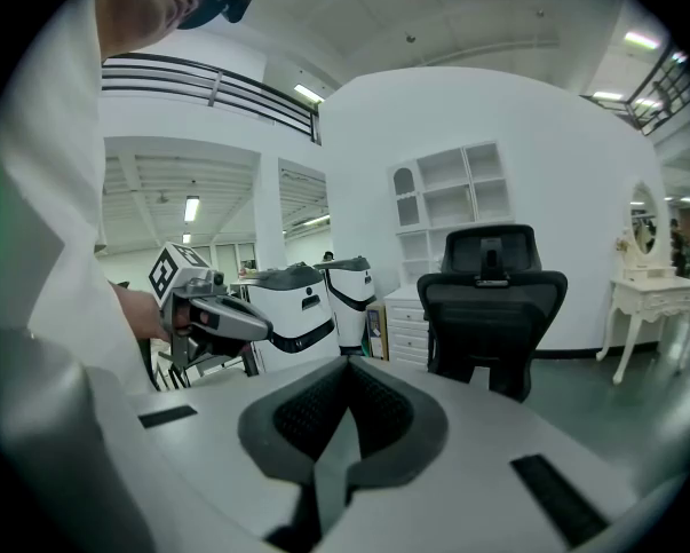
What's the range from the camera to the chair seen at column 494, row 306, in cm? 45.4
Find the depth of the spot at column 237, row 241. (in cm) 595.3
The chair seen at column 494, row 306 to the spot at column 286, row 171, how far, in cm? 276.0
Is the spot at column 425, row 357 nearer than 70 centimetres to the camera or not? No.
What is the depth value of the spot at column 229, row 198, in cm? 294.0
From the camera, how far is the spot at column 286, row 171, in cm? 222.6
